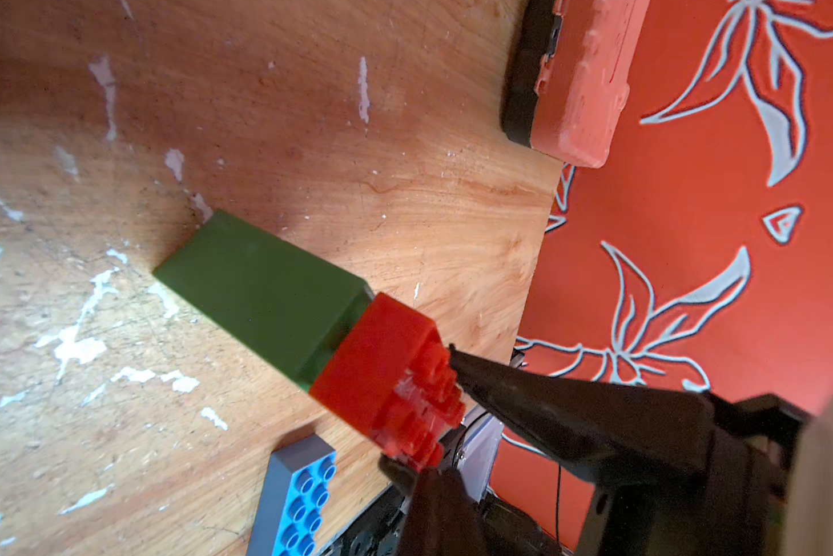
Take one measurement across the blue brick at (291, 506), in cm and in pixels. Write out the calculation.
True size ≈ 3.6 cm
Endpoints: (260, 499), (320, 514)
Size in the image = √((320 − 260)² + (514 − 499)²) = 62 px
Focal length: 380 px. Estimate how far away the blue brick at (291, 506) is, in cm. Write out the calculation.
Depth = focal length × true size / size in the image = 380 × 3.6 / 62 = 22.1 cm
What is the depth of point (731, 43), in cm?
45.9
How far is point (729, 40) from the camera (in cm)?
46.0
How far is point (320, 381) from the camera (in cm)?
10.3
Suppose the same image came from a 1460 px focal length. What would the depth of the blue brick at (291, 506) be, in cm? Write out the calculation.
Depth = focal length × true size / size in the image = 1460 × 3.6 / 62 = 84.8 cm
